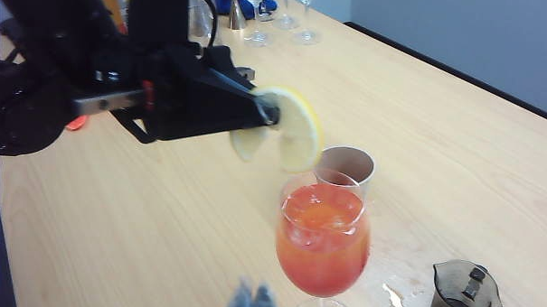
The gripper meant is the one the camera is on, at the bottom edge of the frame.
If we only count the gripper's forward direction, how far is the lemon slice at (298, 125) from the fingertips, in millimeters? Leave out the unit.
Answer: 161
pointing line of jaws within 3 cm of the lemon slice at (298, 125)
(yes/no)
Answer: no
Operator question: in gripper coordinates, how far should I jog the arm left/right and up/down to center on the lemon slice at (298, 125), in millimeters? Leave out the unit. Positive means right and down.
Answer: (9, 49)
